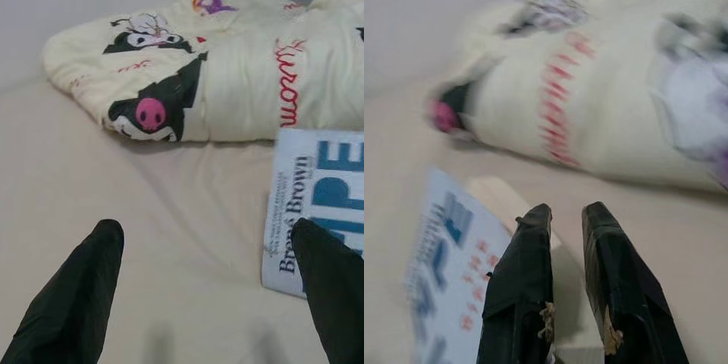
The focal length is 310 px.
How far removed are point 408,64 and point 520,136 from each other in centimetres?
72.1

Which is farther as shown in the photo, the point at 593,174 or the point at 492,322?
the point at 593,174

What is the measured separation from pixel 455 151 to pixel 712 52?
1.001ft

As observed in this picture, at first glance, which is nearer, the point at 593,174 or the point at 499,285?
the point at 499,285

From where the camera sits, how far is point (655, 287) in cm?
7.2

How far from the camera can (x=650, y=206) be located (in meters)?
0.22

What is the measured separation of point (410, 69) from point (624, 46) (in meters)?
0.80

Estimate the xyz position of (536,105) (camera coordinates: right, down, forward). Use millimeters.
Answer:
(-8, -68, 269)

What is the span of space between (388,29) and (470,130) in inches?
26.41

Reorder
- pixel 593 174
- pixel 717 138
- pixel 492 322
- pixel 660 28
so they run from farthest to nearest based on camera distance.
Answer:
pixel 593 174
pixel 660 28
pixel 717 138
pixel 492 322

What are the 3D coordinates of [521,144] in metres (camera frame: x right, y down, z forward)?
(-0.023, -0.037, 0.299)

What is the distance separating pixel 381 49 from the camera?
0.82m

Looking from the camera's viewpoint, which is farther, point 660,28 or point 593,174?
point 593,174

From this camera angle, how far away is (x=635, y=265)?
73mm

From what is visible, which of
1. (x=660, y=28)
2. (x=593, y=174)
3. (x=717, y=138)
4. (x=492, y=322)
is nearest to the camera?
(x=492, y=322)

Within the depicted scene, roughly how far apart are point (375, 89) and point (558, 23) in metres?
0.78

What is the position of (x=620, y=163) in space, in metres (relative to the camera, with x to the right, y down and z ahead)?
(0.055, -0.014, 0.230)

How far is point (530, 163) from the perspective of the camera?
314 millimetres

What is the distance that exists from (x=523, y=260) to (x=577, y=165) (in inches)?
8.17

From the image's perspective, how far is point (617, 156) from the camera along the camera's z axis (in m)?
0.23

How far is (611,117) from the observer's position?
0.726 ft

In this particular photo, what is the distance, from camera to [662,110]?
0.633ft

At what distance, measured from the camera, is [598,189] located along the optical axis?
0.26 meters
